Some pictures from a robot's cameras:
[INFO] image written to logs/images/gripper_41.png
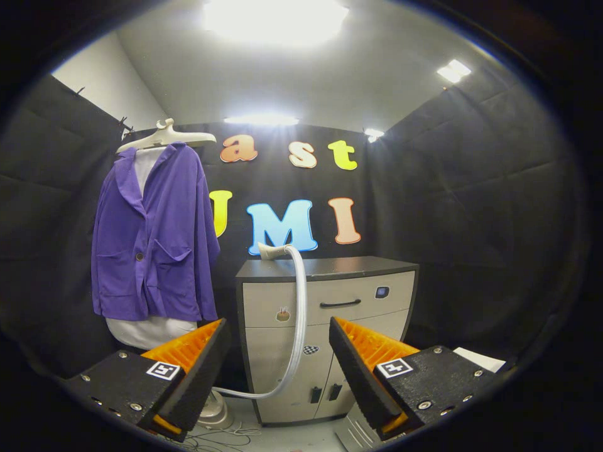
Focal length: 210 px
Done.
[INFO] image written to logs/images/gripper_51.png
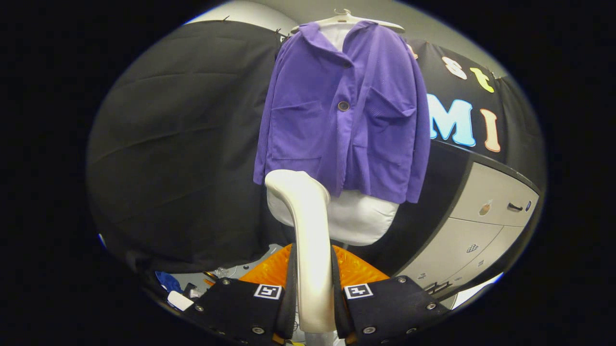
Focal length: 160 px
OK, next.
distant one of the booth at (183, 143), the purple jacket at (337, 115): The booth.
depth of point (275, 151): 354mm.
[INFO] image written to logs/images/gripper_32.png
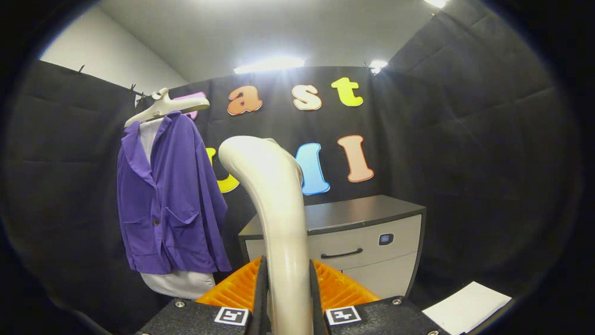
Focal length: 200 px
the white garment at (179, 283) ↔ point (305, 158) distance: 875mm.
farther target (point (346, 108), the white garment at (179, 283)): Point (346, 108).
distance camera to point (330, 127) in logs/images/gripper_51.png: 268mm.
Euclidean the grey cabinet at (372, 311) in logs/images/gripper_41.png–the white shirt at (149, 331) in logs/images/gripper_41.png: 613mm.
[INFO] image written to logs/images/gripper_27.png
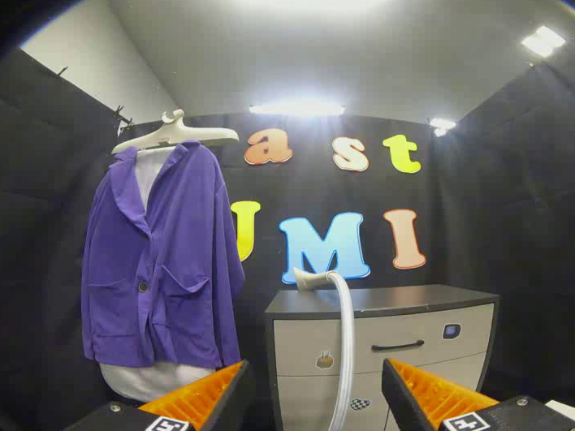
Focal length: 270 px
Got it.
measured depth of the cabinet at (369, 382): 408mm.
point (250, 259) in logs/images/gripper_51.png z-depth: 1050mm.
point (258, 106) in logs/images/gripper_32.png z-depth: 1130mm.
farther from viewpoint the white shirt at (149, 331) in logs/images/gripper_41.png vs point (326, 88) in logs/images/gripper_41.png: Point (326, 88) in logs/images/gripper_41.png.
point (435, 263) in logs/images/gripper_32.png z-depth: 667mm.
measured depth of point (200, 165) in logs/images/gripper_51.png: 668mm.
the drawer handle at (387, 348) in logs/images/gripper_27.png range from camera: 417mm.
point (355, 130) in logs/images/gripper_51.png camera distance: 246mm.
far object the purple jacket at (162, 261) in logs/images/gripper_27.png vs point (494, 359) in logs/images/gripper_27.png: Point (494, 359) in logs/images/gripper_27.png.
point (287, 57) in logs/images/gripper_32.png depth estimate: 2777mm.
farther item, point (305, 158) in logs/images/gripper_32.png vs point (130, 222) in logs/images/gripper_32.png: Point (305, 158) in logs/images/gripper_32.png.
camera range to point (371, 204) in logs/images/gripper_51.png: 294mm.
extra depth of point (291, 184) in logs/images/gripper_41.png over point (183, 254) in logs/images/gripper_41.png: 689mm.
